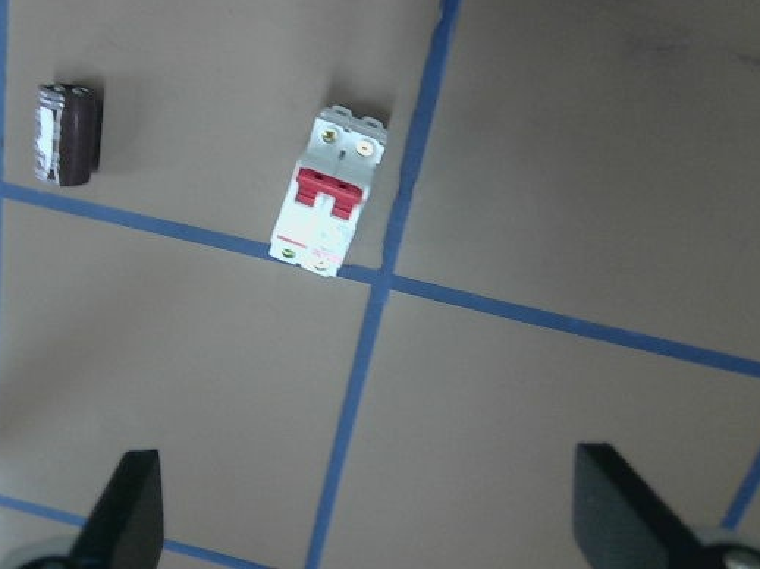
> Looking at the picture, what's the actual width of the capacitor?
Probably around 0.032m.
> Please tell me the depth of the capacitor as seen from the camera.
Looks like 0.356m.
> What is the length of the capacitor at its widest or tallest, whichever is longer?
Maybe 0.054m.
